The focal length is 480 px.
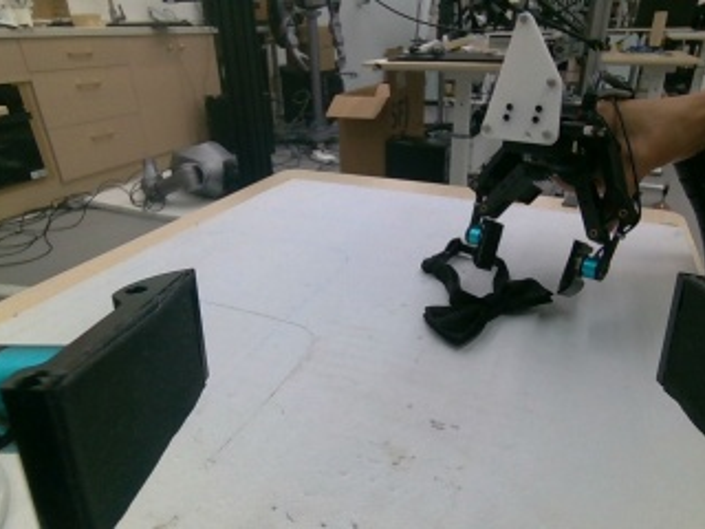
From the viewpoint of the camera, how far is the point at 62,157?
8.738 ft

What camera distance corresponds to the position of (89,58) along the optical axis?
2.690m

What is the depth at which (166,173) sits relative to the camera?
2.657 metres

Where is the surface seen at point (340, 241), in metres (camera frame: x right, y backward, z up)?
(-0.011, -0.498, 0.024)

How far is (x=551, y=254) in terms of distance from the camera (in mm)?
452

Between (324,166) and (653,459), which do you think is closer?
(653,459)

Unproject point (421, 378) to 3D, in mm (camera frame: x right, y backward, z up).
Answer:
(45, -303, -73)

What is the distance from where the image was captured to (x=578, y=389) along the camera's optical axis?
0.286 meters

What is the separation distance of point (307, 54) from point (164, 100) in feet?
3.597

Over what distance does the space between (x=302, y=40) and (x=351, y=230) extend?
11.330 ft

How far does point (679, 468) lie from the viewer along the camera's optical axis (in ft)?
0.757

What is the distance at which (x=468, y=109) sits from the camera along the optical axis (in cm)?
200.2

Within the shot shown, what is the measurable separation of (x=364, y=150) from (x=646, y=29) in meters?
2.745

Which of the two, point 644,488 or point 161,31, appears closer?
point 644,488

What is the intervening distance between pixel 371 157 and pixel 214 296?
2.059m

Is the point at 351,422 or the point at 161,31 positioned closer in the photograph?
the point at 351,422

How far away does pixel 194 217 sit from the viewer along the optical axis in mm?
629
